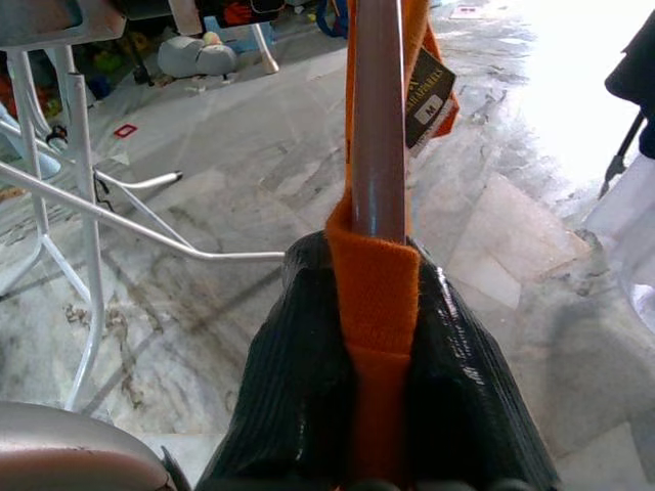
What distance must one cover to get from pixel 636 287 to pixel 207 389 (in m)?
0.891

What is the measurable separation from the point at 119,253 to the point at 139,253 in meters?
0.065

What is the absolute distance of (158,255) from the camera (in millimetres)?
1128

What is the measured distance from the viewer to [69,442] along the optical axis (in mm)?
315

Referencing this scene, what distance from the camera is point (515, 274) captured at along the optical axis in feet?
3.059

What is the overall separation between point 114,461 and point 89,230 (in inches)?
21.03

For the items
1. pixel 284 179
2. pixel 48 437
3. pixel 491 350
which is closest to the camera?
pixel 491 350

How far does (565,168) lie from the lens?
1131mm

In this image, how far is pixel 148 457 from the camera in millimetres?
413

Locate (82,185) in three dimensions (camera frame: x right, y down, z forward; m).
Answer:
(-0.432, -0.101, 0.736)

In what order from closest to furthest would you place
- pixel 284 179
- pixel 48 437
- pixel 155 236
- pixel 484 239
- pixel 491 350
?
pixel 491 350, pixel 48 437, pixel 155 236, pixel 484 239, pixel 284 179

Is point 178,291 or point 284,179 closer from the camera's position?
point 178,291

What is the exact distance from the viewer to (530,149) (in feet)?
3.929

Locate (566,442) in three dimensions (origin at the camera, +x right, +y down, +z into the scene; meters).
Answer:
(0.406, 0.339, 0.710)

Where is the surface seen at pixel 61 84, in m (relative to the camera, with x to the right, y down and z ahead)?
(-0.422, -0.252, 0.662)

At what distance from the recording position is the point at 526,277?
92.3 cm

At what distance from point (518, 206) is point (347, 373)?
112.3 centimetres

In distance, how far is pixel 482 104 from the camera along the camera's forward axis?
137.7 cm

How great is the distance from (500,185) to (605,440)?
637mm

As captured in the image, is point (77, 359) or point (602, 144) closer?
point (77, 359)

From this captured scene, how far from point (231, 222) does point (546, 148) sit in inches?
36.07

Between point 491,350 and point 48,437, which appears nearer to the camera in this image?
point 491,350

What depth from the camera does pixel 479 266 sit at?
95.6 cm
